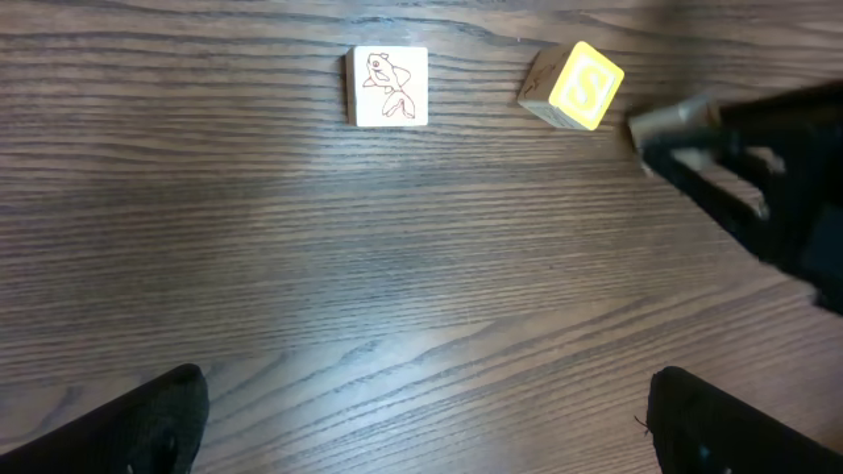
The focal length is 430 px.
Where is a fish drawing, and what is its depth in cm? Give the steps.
Pixel: (389, 86)
Endpoints: (362, 85), (403, 85)
Span in pixels = 403 − 362 = 41 px
Physical span ≈ 1.6 cm
Depth = focal length × physical span / span in pixels = 430 × 1.6 / 41 = 16.8 cm
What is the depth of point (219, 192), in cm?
19.0
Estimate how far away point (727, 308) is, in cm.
30.0
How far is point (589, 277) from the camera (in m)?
0.26
